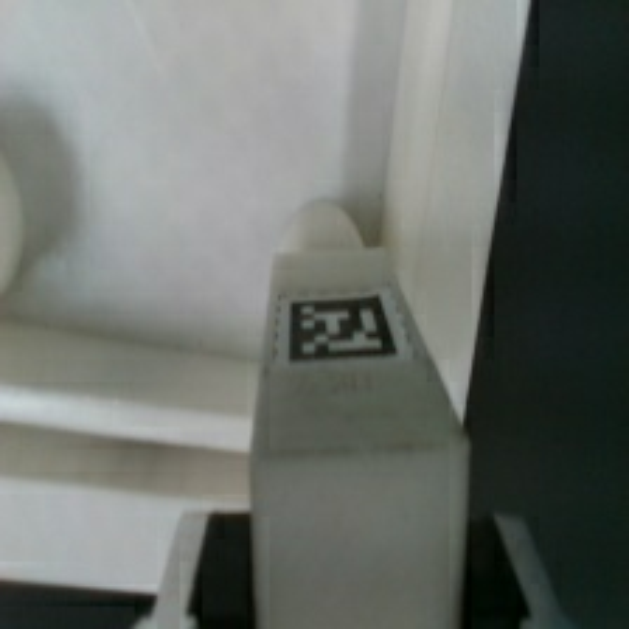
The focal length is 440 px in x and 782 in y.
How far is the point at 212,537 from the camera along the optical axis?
0.078 metres

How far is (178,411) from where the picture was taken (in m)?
0.131

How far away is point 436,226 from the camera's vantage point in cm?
12.7

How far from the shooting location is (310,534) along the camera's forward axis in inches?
2.57

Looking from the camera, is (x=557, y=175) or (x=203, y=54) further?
(x=557, y=175)

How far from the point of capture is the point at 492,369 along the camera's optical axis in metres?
0.170

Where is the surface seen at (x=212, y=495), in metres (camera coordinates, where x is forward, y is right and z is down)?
(0.137, -0.033, 0.032)

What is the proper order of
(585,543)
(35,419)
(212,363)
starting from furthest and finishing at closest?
(585,543), (212,363), (35,419)

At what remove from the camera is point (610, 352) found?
0.174m

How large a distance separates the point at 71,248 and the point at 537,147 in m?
0.158

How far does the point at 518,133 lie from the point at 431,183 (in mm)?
49

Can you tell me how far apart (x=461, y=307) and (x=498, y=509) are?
0.076 m

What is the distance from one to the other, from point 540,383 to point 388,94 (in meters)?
0.089

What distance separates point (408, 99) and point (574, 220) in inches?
2.96

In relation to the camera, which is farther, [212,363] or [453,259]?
[212,363]

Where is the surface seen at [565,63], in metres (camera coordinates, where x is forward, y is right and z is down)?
(0.150, 0.083, -0.047)

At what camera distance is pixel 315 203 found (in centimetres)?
14.7

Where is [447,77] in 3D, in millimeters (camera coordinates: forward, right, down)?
(119, 34, -35)

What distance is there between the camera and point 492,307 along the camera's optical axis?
0.541ft

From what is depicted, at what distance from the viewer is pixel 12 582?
170mm

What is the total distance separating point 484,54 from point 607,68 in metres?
0.065

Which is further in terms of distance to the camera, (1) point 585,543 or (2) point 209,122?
(1) point 585,543

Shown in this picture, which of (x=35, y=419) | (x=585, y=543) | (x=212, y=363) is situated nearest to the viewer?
(x=35, y=419)
